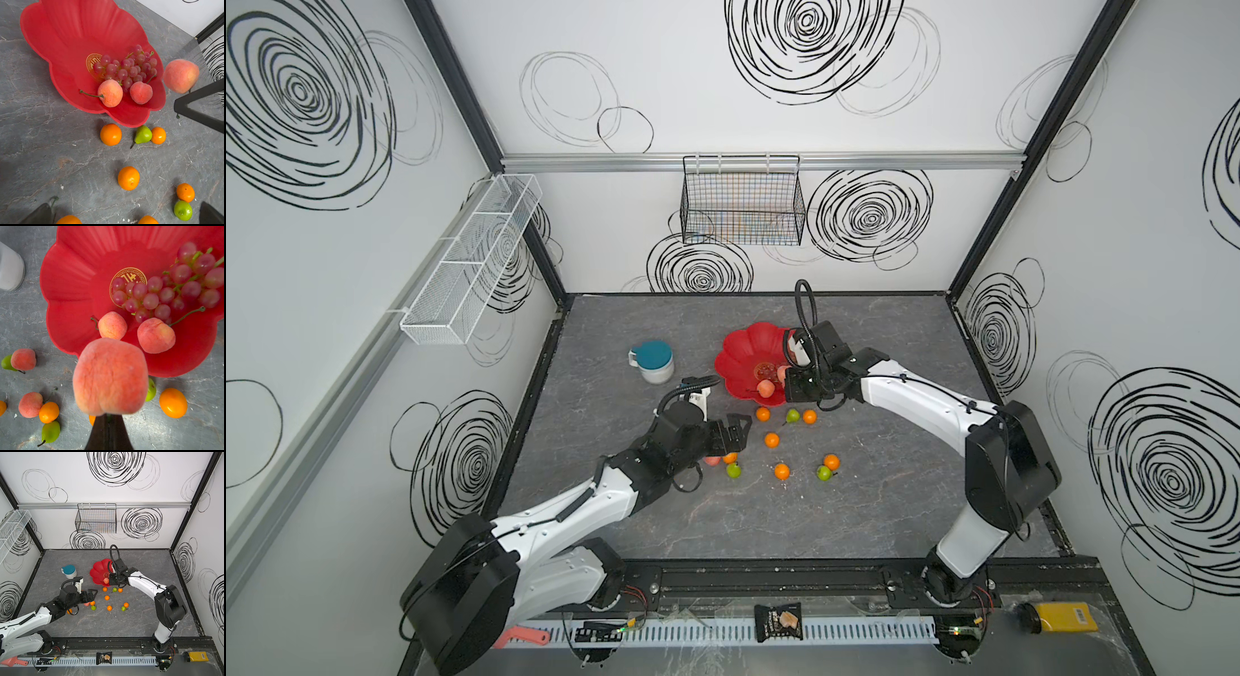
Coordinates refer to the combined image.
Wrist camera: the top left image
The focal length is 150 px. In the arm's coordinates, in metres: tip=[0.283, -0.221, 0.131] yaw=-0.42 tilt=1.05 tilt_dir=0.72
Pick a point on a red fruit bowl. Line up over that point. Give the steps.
Red fruit bowl: at (41, 31)
Spot straight below the gripper: (64, 206)
Gap right in the image ≈ -0.072 m
Gap up in the image ≈ 0.199 m
Image right, in the arm's axes = (cos(yaw), sin(yaw)) = (cos(-0.42), sin(-0.42)) = (0.913, -0.408)
Image up, in the arm's axes = (-sin(yaw), cos(yaw)) = (0.408, 0.913)
Move = gap right × image right + gap up × image up = -0.072 × (0.913, -0.408) + 0.199 × (0.408, 0.913) = (0.015, 0.211) m
Goal = tip + move = (0.283, -0.221) + (0.015, 0.211) = (0.298, -0.010) m
Length of the move = √(0.015² + 0.211²) = 0.212 m
Already lined up (within 0.02 m)? 0.212 ≥ 0.02, so no
